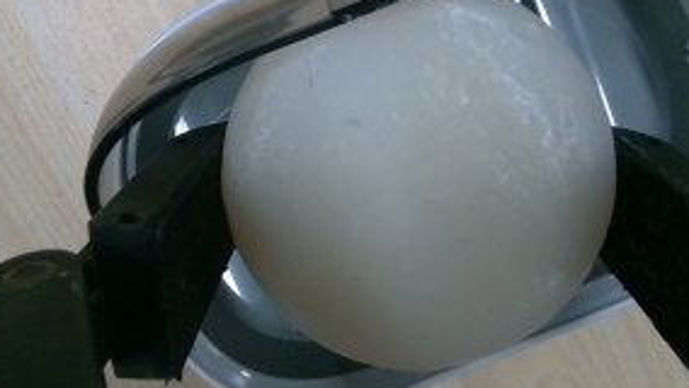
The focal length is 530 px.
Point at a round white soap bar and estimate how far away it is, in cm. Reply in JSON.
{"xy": [420, 168], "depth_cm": 7.5}
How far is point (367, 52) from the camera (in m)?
0.074
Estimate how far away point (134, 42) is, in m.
0.143
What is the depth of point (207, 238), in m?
0.079
